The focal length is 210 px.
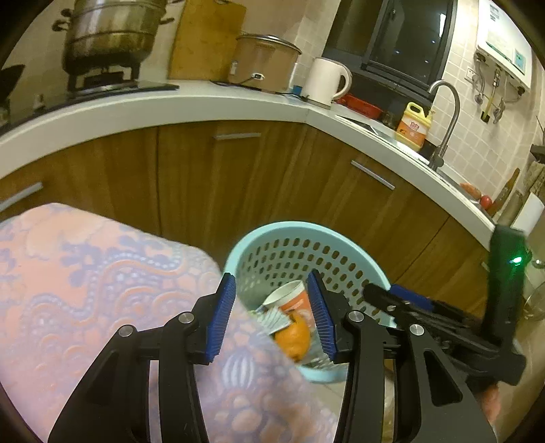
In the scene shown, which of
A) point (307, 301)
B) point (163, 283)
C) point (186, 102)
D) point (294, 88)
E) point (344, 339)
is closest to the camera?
point (344, 339)

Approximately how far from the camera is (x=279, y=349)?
0.499 feet

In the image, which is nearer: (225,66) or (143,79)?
(143,79)

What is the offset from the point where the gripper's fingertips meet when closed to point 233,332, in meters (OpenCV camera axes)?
(-0.031, 0.050, 0.019)

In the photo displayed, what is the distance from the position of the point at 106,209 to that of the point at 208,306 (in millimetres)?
362

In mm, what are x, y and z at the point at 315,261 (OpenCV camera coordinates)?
(86, 71, 411)

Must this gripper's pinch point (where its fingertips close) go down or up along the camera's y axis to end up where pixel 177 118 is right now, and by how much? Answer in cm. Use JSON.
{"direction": "up", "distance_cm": 22.4}

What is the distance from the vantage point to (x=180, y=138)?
35.0 cm

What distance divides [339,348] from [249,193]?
0.610m

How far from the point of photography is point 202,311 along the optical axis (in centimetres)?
8.3

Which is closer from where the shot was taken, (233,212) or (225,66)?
(233,212)

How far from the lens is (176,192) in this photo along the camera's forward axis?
1.399ft

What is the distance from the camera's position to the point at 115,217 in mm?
328

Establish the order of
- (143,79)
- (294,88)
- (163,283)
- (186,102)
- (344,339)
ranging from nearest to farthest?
(344,339), (163,283), (186,102), (143,79), (294,88)

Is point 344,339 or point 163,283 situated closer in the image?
point 344,339

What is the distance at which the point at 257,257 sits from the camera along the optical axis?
35.8cm

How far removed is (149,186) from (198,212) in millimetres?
172

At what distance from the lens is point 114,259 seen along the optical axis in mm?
154

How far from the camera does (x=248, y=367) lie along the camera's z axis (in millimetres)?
131

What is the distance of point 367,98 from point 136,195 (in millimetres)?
1181

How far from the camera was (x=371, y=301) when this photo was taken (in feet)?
0.540

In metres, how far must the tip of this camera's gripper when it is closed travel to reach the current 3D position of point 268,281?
0.313

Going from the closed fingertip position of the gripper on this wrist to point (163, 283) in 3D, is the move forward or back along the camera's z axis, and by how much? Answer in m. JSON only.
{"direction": "forward", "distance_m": 0.028}

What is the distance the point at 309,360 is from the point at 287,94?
1.031 meters

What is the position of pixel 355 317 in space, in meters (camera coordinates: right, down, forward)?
(0.034, 0.038, 0.075)

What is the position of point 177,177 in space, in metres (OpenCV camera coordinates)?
(-0.202, -0.102, 0.404)

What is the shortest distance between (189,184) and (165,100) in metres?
0.207
